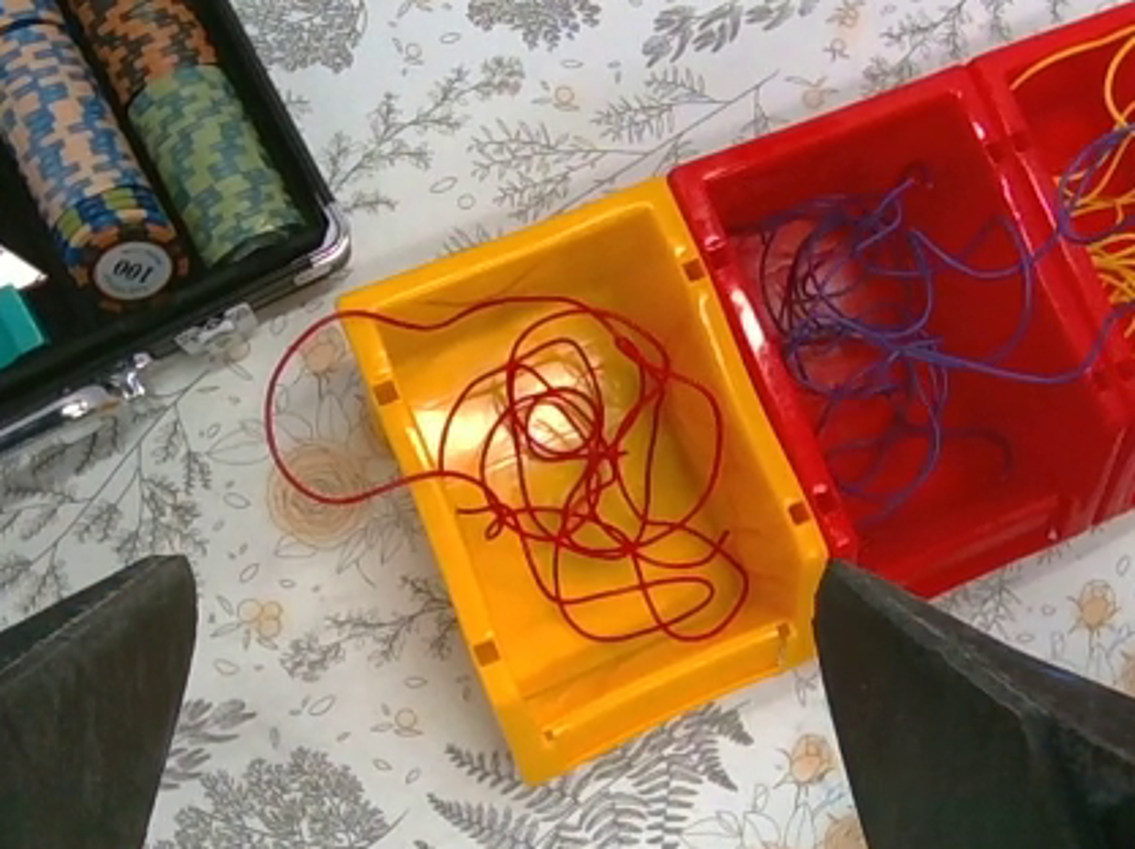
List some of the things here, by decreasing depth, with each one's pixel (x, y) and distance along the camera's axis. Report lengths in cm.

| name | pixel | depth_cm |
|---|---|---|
| red string | [564, 472] | 42.1 |
| yellow plastic bin | [562, 697] | 38.7 |

